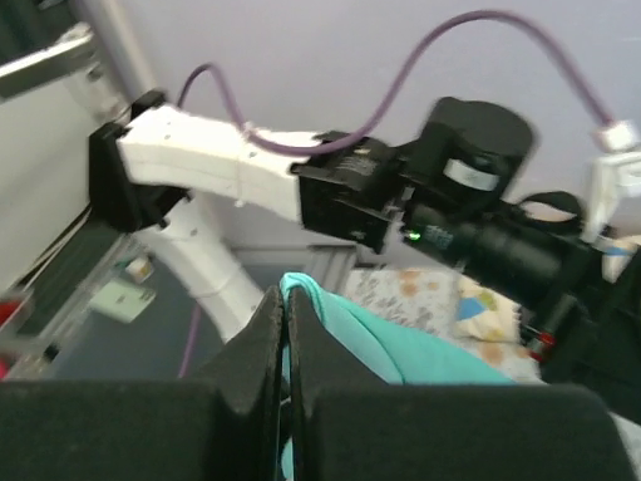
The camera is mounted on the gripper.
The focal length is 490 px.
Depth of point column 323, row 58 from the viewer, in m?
0.674 meters.
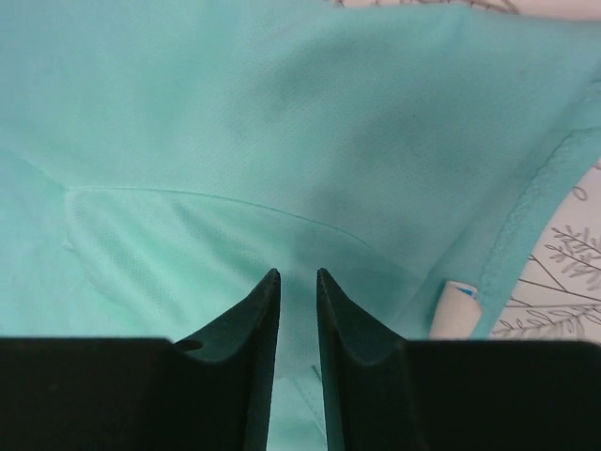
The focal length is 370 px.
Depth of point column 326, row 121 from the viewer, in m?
0.153 meters.
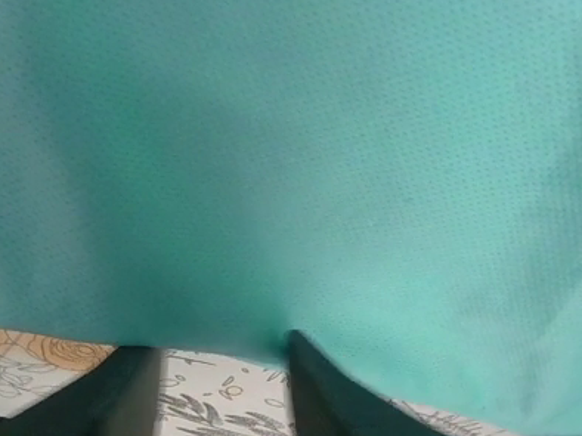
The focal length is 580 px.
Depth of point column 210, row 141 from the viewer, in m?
0.116 meters.
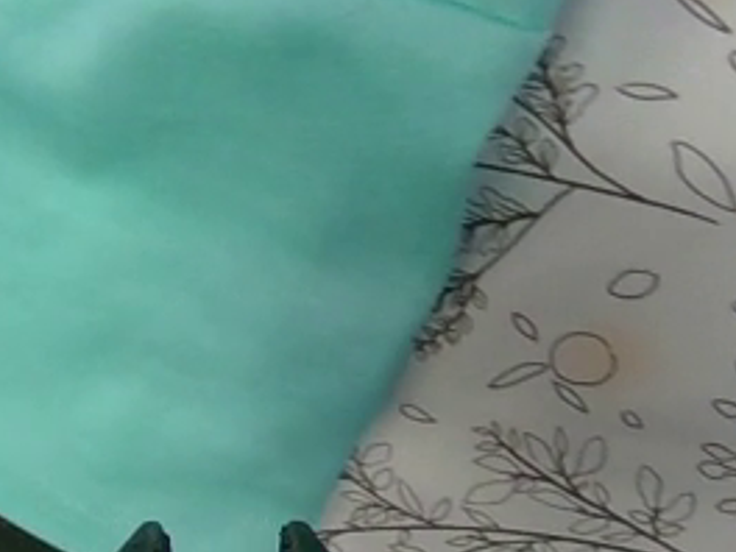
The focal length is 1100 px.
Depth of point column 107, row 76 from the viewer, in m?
0.145 meters.
